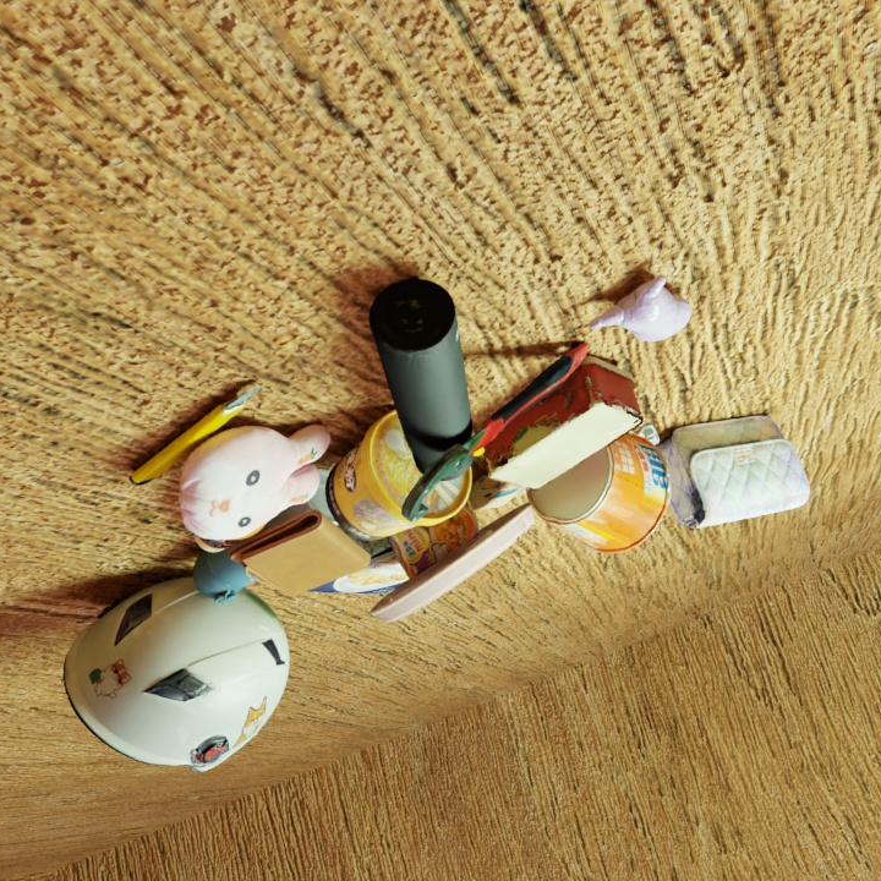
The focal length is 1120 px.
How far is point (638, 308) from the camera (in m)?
1.028
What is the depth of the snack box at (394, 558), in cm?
146.1
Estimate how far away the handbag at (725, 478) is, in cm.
147.5
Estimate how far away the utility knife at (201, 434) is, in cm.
98.8
